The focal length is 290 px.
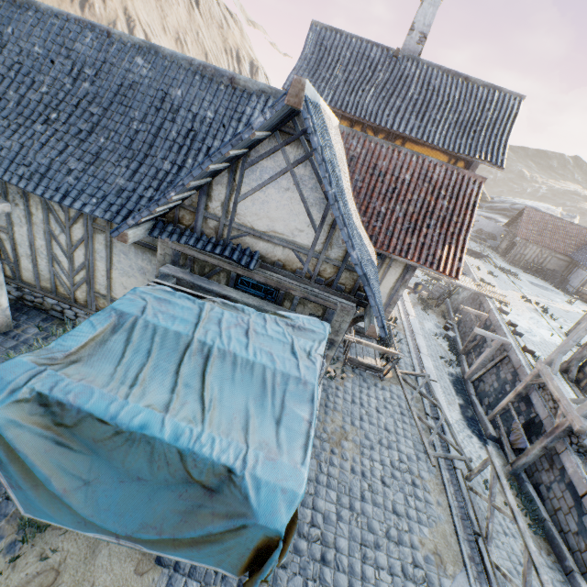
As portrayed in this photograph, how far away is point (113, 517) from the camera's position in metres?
2.96

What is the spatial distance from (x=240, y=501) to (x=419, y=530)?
207 inches

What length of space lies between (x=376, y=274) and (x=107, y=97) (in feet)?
23.2

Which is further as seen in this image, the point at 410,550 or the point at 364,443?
the point at 364,443

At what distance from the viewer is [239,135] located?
4.04m

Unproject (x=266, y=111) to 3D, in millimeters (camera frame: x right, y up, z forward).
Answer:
(-355, 2392, 3855)

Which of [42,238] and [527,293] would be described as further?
[527,293]

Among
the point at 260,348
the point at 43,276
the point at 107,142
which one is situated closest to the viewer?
the point at 260,348

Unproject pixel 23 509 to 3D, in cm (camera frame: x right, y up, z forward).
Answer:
(-315, -252, 342)

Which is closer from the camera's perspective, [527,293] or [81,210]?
[81,210]

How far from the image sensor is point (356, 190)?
10.1 m

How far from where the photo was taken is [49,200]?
572cm

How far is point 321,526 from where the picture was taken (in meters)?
5.43

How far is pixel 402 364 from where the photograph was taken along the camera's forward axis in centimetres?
1052

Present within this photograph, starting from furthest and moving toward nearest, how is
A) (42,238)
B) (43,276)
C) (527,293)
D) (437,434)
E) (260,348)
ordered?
1. (527,293)
2. (437,434)
3. (43,276)
4. (42,238)
5. (260,348)

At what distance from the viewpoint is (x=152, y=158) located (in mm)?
6090

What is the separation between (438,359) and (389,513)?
1370 cm

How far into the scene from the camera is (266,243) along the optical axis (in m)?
5.59

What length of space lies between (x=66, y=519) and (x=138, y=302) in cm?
264

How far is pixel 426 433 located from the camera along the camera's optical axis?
26.7ft

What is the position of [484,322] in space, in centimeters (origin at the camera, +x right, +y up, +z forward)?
(1220, -184, 1872)

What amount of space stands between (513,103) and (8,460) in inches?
760

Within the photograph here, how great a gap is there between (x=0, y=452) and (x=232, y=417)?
86.7 inches
